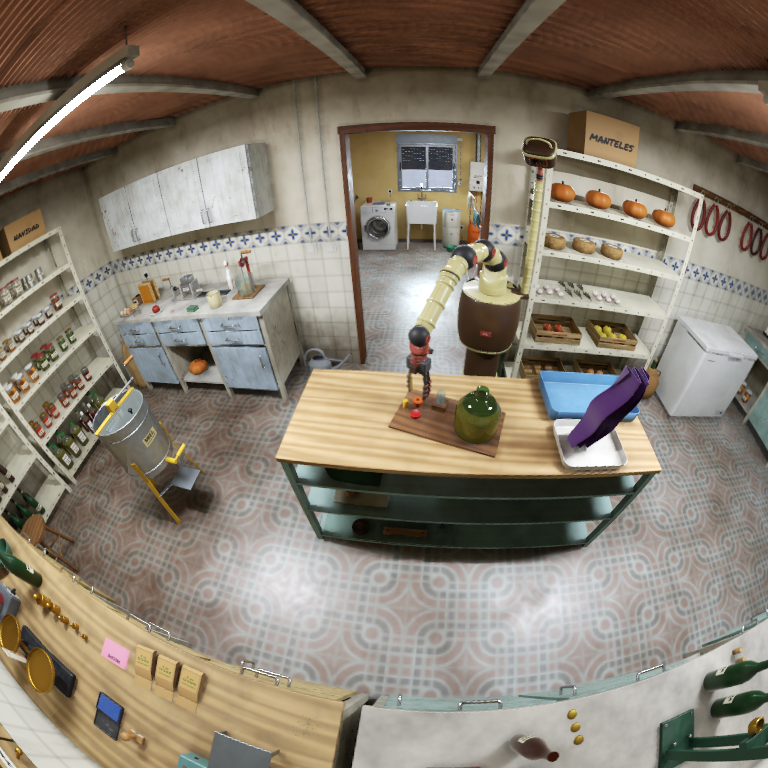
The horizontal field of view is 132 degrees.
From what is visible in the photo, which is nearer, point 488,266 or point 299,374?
point 488,266

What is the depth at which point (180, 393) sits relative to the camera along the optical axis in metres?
2.945

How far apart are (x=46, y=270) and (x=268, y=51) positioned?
2.788 meters

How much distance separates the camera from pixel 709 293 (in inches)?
79.72

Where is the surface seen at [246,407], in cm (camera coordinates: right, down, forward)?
(-121.3, 20.7, 275.9)

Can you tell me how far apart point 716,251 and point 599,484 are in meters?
2.663

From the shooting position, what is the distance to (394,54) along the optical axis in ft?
4.009

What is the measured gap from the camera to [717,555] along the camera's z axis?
129.8 cm

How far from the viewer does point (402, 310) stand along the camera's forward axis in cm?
394.5

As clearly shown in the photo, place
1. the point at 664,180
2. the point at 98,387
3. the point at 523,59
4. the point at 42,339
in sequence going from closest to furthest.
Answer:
the point at 523,59 < the point at 664,180 < the point at 42,339 < the point at 98,387

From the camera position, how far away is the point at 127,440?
1.442 meters

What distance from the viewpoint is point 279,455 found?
4.255ft

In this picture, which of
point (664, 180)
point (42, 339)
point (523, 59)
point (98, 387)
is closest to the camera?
point (523, 59)

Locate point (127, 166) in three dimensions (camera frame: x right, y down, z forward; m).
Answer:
(-2.373, -2.012, 1.949)

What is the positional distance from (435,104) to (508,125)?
0.510 meters

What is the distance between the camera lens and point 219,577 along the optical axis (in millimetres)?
1612

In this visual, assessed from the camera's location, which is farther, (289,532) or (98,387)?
(98,387)

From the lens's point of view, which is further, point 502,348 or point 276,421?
point 276,421

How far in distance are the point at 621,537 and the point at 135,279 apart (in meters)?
4.883

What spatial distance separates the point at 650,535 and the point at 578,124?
273.9 centimetres

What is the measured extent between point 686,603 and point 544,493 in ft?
5.062

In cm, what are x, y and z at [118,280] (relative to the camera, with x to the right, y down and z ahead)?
(-299.0, -116.6, 278.1)

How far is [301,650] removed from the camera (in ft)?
4.313
